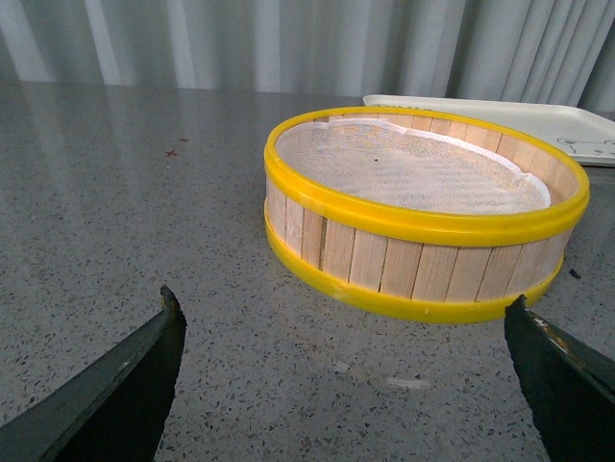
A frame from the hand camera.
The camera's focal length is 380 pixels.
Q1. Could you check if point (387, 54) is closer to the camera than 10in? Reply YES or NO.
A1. NO

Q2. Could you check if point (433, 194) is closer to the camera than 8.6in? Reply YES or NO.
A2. NO

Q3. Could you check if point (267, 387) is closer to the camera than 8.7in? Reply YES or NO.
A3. YES

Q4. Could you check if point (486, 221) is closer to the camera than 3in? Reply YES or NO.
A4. NO

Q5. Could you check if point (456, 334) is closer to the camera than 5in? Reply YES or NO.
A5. NO

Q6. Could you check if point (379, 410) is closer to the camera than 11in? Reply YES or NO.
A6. YES

